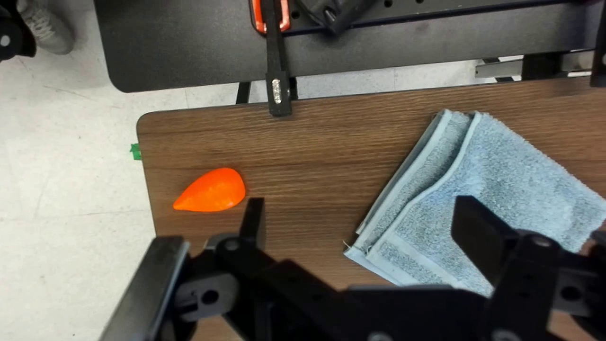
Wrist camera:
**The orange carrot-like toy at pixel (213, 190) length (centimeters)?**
7.2 cm.

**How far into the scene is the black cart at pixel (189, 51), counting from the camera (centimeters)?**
34.8 cm.

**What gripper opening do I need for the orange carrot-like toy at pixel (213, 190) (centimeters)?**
3.8 cm.

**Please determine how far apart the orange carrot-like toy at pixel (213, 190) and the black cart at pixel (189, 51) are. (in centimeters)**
14.1 cm.

